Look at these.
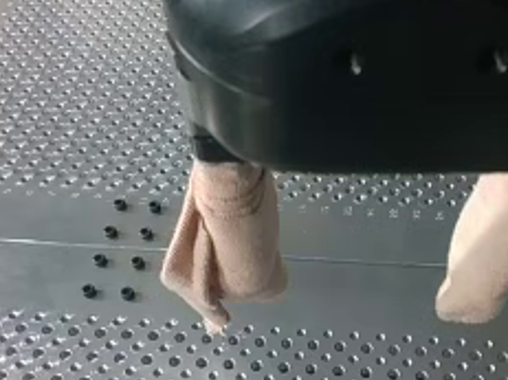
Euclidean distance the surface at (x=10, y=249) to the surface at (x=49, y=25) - 318 millimeters
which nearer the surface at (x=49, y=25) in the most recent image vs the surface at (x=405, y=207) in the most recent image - The surface at (x=405, y=207) in the most recent image
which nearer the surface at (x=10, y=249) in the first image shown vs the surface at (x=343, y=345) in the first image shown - The surface at (x=343, y=345) in the first image shown
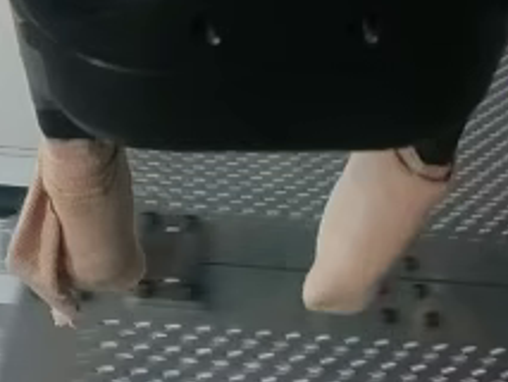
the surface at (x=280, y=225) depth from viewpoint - 584 millimeters
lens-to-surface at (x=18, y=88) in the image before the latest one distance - 720 millimeters
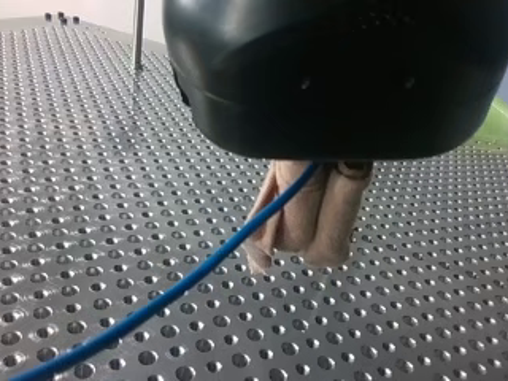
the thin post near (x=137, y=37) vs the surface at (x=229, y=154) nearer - The surface at (x=229, y=154)
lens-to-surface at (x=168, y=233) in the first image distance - 574 millimeters
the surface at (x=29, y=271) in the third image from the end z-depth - 559 millimeters
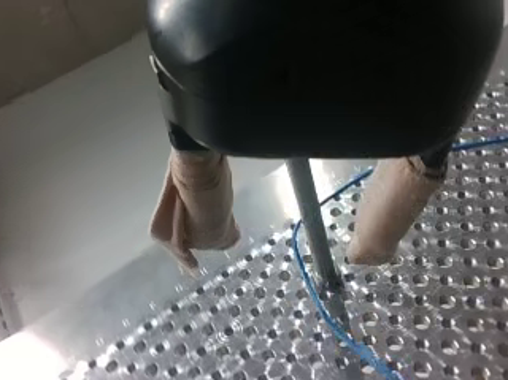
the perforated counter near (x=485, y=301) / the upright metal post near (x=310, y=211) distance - 113 millimeters
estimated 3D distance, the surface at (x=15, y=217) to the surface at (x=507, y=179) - 1628 millimeters
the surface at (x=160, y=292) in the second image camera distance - 485 millimeters
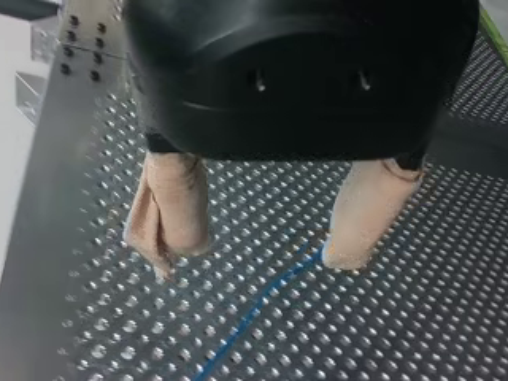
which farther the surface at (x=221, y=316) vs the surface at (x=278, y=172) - The surface at (x=278, y=172)
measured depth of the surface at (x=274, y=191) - 500 millimeters
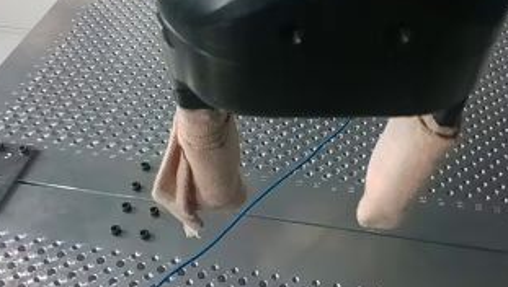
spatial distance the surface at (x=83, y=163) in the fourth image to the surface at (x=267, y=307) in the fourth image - 1594 millimeters
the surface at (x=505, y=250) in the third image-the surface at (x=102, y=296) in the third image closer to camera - The surface at (x=102, y=296) in the third image
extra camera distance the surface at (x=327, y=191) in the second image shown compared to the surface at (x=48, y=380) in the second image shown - 226 millimeters
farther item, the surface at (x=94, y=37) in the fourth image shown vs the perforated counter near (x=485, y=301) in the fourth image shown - The surface at (x=94, y=37) in the fourth image shown
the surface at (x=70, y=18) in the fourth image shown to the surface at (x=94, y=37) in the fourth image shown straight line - 136 millimeters
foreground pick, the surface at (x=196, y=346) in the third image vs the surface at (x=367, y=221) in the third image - The surface at (x=196, y=346) in the third image
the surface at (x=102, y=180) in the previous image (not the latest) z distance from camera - 430 millimeters
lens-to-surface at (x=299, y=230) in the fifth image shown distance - 476 millimeters
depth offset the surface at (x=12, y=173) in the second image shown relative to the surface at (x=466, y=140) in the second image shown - 972 millimeters
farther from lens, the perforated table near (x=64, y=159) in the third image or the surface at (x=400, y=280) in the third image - The perforated table near (x=64, y=159) in the third image
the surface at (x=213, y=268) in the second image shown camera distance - 523 millimeters
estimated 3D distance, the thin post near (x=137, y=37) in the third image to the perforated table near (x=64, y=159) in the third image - 301 millimeters
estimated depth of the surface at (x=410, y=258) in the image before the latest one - 509 millimeters
